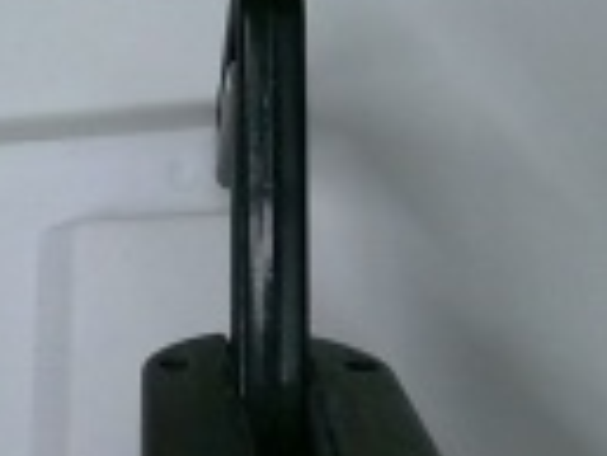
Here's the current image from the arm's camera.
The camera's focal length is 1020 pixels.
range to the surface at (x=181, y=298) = 129 mm.
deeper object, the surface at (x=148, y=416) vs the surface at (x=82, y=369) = The surface at (x=82, y=369).
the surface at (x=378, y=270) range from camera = 125 mm.
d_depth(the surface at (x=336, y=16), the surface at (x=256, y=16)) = 40 mm.
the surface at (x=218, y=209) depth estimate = 132 mm.
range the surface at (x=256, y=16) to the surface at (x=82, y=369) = 56 mm.
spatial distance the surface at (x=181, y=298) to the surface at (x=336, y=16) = 41 mm.
